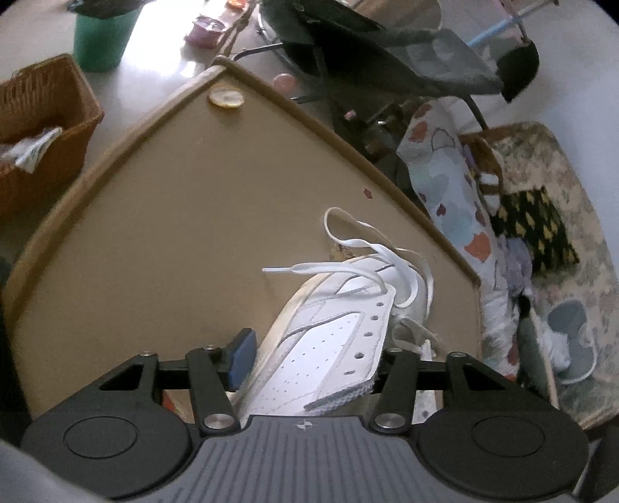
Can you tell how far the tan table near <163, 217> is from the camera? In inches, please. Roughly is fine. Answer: The depth is 6 in.
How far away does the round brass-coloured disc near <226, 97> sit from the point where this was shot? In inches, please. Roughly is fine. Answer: 9 in from the camera.
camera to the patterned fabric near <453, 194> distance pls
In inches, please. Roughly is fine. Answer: It's 35 in away.
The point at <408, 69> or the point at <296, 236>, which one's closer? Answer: Going with the point at <296, 236>.
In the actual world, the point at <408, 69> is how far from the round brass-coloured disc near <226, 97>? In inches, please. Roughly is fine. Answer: I get 27 in.
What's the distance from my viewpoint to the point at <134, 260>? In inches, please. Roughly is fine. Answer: I'd estimate 6 in.
